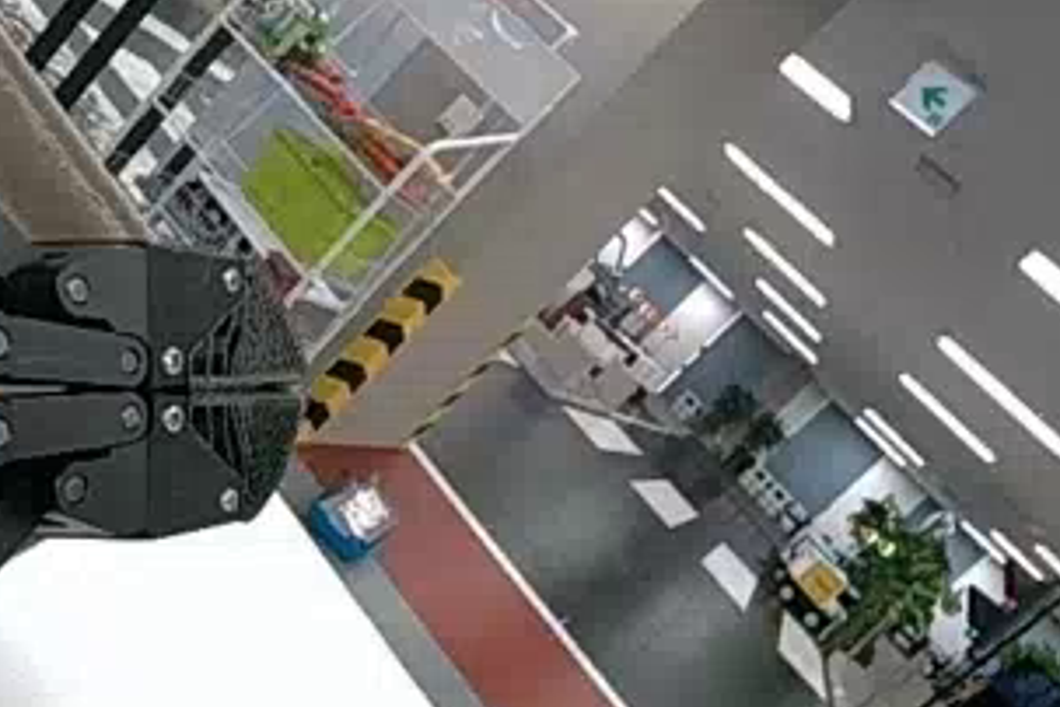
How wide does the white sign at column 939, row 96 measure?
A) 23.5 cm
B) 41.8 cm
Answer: A
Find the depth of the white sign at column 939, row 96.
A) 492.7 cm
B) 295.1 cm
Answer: B
